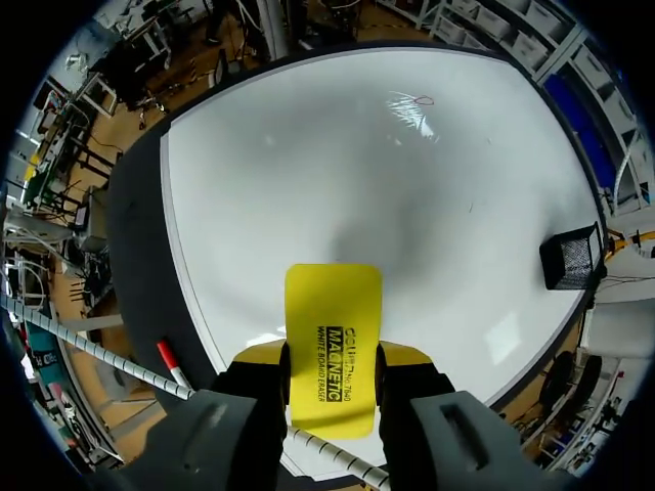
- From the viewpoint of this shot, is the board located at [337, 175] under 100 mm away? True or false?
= False
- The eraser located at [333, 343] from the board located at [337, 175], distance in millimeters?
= 174
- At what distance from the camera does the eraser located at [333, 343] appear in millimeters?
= 94
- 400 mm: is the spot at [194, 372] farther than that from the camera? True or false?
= False
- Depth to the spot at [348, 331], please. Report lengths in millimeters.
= 95
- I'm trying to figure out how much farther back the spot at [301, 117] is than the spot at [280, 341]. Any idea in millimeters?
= 132
